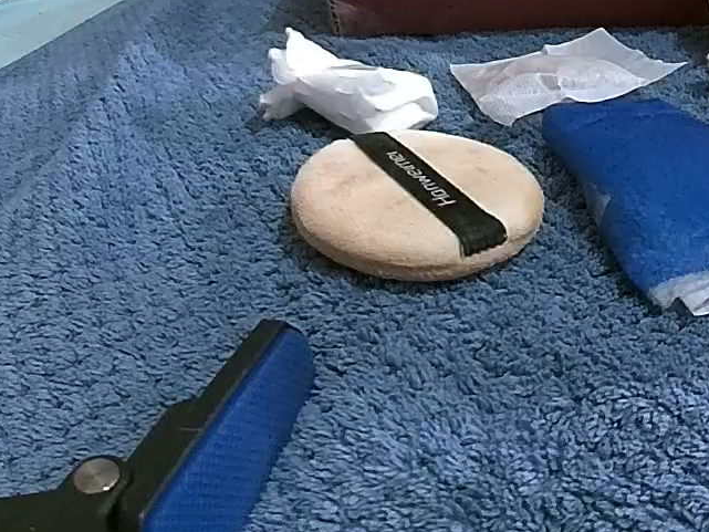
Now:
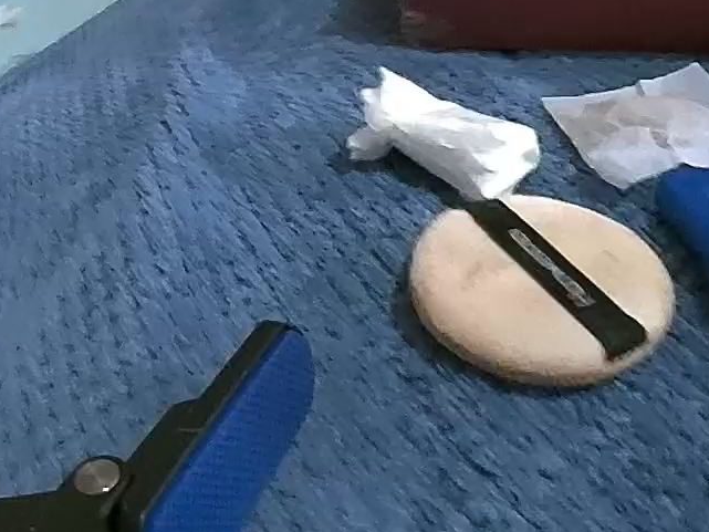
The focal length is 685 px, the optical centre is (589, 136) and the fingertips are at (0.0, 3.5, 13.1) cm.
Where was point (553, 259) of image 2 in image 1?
[424, 172]
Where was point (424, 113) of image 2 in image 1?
[326, 68]
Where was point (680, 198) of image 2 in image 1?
[560, 125]
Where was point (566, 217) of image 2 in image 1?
[448, 144]
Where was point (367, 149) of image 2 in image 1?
[277, 106]
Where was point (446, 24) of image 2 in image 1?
[371, 15]
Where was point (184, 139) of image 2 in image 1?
[118, 109]
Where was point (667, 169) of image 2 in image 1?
[552, 104]
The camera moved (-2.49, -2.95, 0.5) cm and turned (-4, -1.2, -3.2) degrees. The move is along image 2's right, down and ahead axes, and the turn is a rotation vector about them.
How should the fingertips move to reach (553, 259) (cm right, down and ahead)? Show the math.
Same point in image 1: (424, 172)
Lens distortion: small
Without the rotation = (424, 172) rotated by (4, 1.2, 3.2) degrees = (439, 115)
Disparity in y = 115 − 259 = -144 px
Pixels from centre = 115 − 136 = -21 px
Depth = (focal length × move down − pixels from centre × move ahead) ÷ disparity = (685 × (-2.95) − (-21) × 0.5) ÷ (-144) = (-2020.75 − (-10.5)) ÷ (-144) = -2010.25 ÷ (-144) = 14.0 cm
Right of the camera = (x − centre x) × depth ÷ focal length = (553 − 589) × 14.0 ÷ 685 = -0.7 cm
Down from the camera = (y − centre y) × depth ÷ focal length = (259 − 136) × 14.0 ÷ 685 = 2.5 cm
Offset = (right, down, depth) − fingertips = (-0.7, 2.5, 14.0) − (0.0, 3.5, 13.1) = (-0.7, -1.0, 0.9) cm
Between the fingers? maybe
